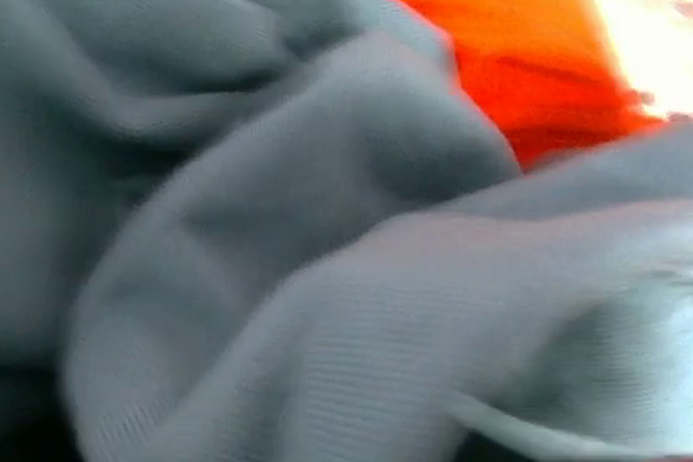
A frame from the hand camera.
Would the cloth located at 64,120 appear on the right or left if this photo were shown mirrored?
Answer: right
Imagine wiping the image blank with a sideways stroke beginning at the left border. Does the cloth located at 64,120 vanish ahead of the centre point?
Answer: yes
